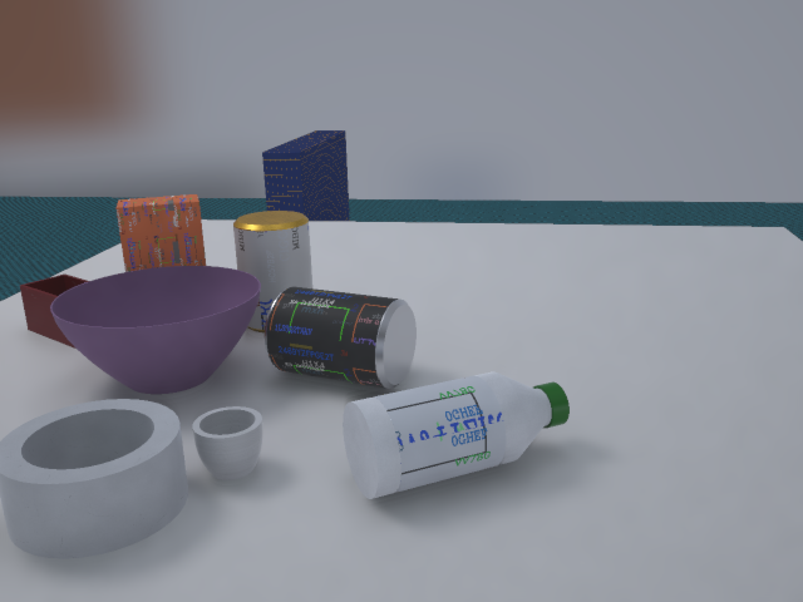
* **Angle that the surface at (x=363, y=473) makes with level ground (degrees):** 90
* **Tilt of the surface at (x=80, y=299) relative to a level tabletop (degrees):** 72
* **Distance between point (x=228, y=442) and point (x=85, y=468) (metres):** 0.09
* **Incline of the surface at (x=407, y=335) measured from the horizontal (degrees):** 90
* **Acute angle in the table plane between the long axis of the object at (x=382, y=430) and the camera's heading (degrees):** 67
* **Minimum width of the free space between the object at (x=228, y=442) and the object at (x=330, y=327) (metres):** 0.10
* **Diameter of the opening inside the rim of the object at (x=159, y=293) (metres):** 0.17
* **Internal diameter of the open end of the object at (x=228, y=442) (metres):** 0.04
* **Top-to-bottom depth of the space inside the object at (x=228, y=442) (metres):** 0.03
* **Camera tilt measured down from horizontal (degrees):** 18
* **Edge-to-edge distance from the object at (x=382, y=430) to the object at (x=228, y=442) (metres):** 0.05
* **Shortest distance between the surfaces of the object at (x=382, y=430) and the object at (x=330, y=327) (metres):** 0.08
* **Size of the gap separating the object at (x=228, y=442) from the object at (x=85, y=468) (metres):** 0.01
